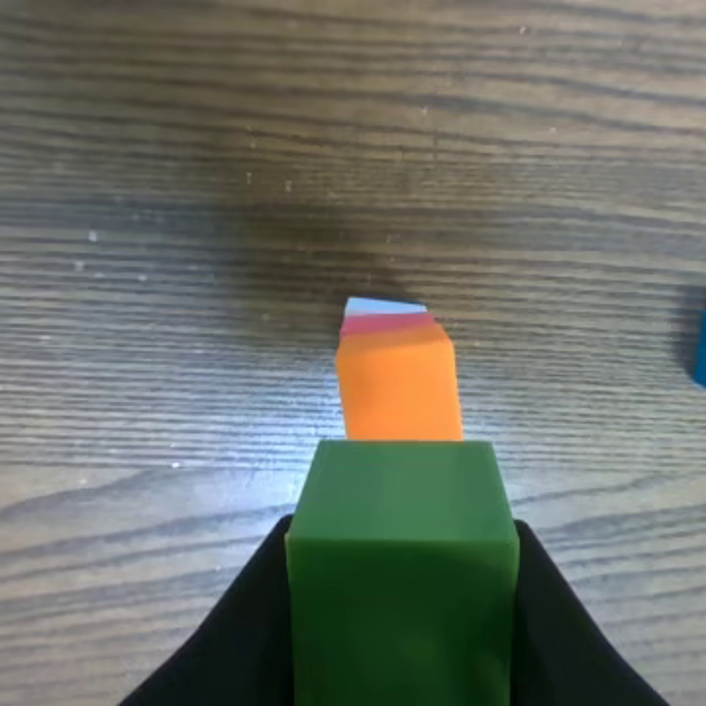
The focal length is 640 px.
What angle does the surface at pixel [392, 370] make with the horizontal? ~3 deg.
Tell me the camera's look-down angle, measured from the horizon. ~80 deg.
